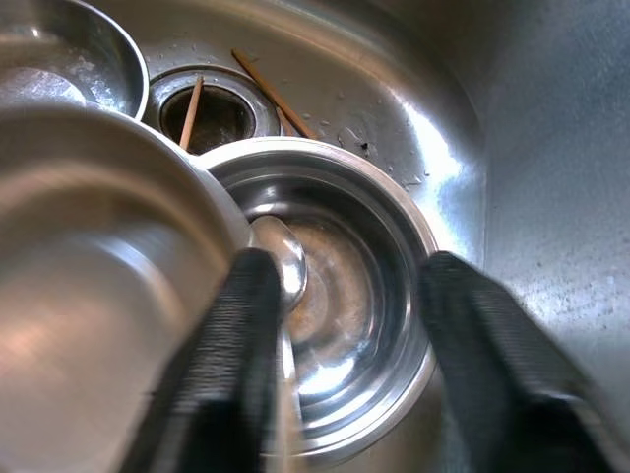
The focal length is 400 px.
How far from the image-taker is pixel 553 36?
0.702 ft

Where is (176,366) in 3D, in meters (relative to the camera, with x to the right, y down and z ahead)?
(-0.022, 0.021, 0.061)

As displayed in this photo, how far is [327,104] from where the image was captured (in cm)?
30.9

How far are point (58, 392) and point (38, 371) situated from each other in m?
0.010

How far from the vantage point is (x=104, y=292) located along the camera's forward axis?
0.150 metres

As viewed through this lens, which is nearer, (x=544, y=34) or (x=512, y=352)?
(x=512, y=352)

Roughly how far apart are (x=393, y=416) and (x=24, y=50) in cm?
32.4

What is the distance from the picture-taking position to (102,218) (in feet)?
0.512

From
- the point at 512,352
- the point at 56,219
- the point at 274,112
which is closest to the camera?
the point at 512,352

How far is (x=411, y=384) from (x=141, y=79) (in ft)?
0.832

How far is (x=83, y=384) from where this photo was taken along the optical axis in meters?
0.135

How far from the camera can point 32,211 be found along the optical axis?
0.151 meters

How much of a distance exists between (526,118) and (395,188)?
9.2cm

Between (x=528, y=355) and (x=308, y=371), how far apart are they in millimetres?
152

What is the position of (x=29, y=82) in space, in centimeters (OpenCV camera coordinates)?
(-19.5, -10.1, 26.8)

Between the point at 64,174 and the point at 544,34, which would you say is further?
the point at 544,34

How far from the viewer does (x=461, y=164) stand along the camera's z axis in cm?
28.3

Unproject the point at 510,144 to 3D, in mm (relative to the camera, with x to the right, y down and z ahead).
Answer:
(117, -53, 240)

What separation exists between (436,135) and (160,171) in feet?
0.705

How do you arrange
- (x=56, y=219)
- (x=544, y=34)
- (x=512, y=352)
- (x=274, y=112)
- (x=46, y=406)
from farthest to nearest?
(x=274, y=112), (x=544, y=34), (x=56, y=219), (x=46, y=406), (x=512, y=352)

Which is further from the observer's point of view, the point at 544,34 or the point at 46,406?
the point at 544,34

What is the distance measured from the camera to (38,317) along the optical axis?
141 mm

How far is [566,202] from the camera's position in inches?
7.36
